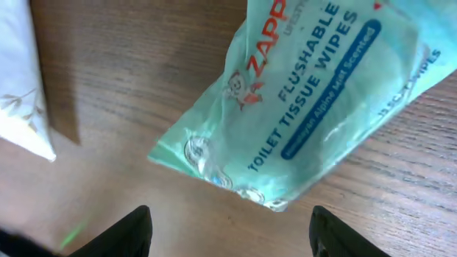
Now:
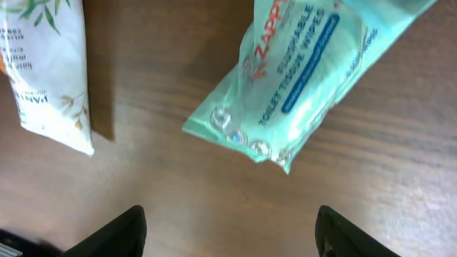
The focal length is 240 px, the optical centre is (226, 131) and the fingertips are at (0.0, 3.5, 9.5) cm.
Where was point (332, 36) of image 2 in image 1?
[366, 54]
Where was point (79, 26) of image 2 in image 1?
[20, 5]
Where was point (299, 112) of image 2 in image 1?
[306, 159]
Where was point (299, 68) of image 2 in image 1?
[312, 96]
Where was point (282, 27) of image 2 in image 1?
[289, 33]
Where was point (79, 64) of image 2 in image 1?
[26, 56]
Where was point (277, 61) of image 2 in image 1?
[279, 82]
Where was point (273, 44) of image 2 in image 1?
[275, 56]
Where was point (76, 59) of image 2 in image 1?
[20, 49]
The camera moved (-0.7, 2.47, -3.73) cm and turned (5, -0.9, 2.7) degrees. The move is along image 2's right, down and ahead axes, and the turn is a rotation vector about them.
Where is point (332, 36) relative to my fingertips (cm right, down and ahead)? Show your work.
Match in image 1: (366, 54)
Lens distortion: small
With the camera's turn undone = (366, 54) rotated by (-5, 0.9, -2.7) degrees = (364, 70)
Disparity in y = 70 - 36 = 34 px
Pixels from centre = 70 - 131 = -61 px
Depth = (focal length · move down - pixels from centre · move ahead) / disparity = (240 · 2.47 - (-61) · (-3.73)) / 34 = (592.8 - 227.53) / 34 = 365.27 / 34 = 10.7 cm
Right of the camera = (x - centre x) · depth / focal length = (332 - 226) · 10.7 / 240 = 4.7 cm
Down from the camera = (y - centre y) · depth / focal length = (36 - 131) · 10.7 / 240 = -4.2 cm
Offset = (right, down, depth) - fingertips = (4.7, -4.2, 10.7) - (0.0, 3.5, 9.5) = (4.7, -7.7, 1.2) cm
Between the fingers? no
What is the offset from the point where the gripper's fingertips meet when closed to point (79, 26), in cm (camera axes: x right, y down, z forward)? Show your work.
Match in image 1: (20, 5)
Lens distortion: small
With the camera's turn undone = (20, 5) rotated by (-5, 0.9, -2.7) degrees = (29, 41)
Disparity in x = 29 - 79 = -50 px
Pixels from centre = 29 - 226 = -197 px
Depth = (focal length · move right - pixels from centre · move ahead) / disparity = (240 · (-0.7) - (-197) · (-3.73)) / (-50) = (-168 - 734.81) / (-50) = -902.81 / (-50) = 18.1 cm
Right of the camera ≈ -11.2 cm
Down from the camera ≈ -8.1 cm
Offset = (right, down, depth) - fingertips = (-11.2, -8.1, 18.1) - (0.0, 3.5, 9.5) = (-11.2, -11.6, 8.6) cm
Between the fingers? no
